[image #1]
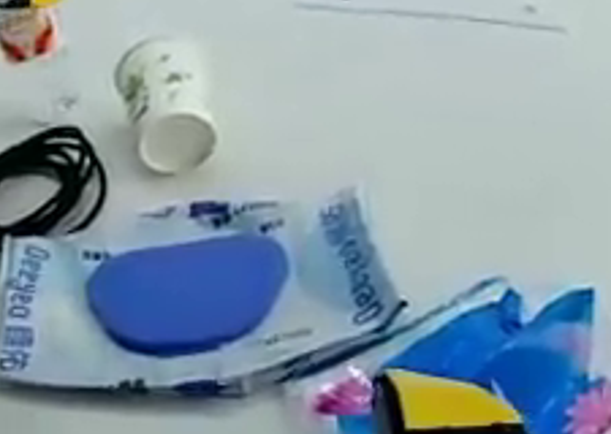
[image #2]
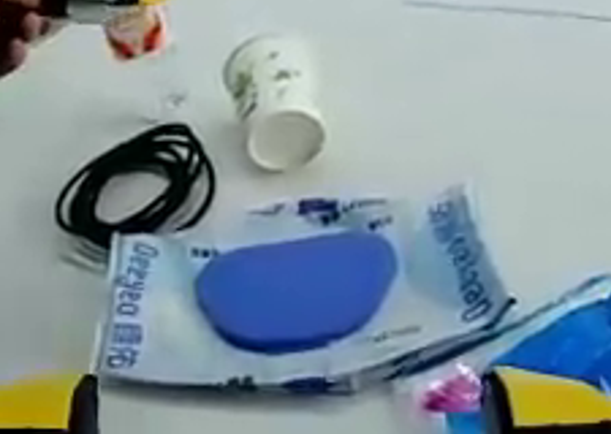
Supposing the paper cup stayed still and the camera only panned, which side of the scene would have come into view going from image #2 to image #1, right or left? Right
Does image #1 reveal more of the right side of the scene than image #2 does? Yes
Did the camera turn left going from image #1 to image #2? Yes
